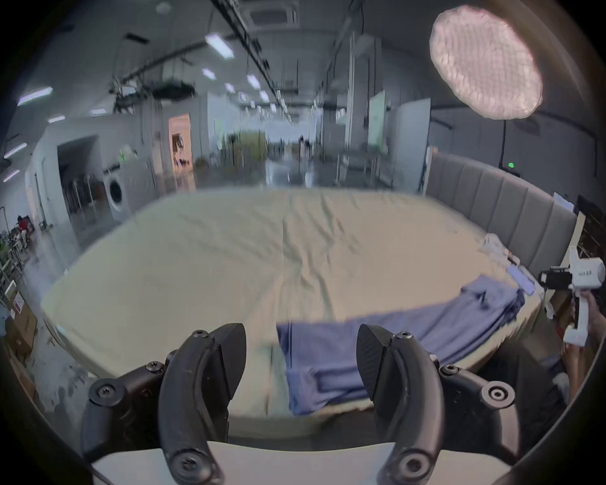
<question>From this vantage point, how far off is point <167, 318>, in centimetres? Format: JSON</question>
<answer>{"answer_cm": 27.5}</answer>
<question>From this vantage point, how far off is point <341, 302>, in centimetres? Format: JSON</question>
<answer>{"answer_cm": 33.9}</answer>
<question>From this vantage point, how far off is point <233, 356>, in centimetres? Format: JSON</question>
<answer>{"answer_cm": 7.0}</answer>
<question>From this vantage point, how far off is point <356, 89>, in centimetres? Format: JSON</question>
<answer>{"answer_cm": 431.6}</answer>
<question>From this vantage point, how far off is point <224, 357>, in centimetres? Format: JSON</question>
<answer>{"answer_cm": 6.3}</answer>
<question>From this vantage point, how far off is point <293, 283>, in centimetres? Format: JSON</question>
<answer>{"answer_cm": 38.3}</answer>
